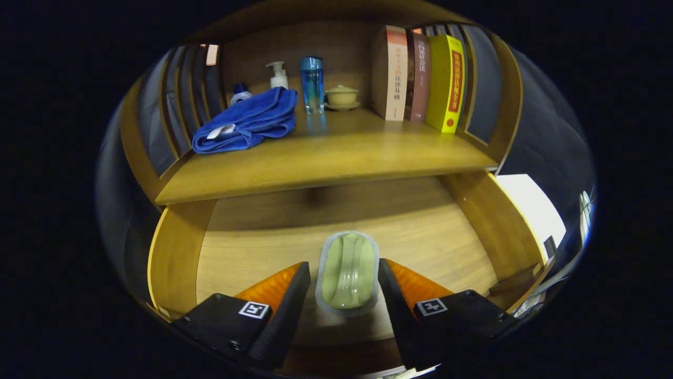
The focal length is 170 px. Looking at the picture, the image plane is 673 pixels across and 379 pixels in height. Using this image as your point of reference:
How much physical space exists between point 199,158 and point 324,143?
23.3 cm

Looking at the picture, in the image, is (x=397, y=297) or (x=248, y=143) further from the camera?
(x=248, y=143)

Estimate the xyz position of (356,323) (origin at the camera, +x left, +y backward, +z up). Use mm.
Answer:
(-19, -155, -179)

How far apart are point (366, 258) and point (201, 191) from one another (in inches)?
8.59

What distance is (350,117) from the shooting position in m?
0.326

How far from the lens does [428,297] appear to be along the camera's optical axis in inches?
3.01

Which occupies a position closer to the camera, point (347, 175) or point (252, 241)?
point (347, 175)

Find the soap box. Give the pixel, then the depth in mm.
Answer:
(348, 273), 169 mm

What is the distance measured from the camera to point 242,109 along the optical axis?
0.218 metres

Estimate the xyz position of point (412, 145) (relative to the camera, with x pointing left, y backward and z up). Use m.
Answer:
(-0.100, -0.217, 0.082)

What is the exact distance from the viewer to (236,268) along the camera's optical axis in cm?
20.7

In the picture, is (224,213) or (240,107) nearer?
(240,107)

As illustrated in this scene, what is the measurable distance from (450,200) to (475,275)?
18.0cm

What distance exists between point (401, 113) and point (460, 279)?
35.9cm

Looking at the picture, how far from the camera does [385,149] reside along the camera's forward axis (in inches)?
8.12

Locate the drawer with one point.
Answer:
(252,247)

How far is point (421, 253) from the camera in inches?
8.84

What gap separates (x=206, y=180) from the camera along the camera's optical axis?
0.170 m

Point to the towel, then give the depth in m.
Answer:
[247, 120], 0.212 m

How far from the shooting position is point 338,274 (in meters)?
0.170
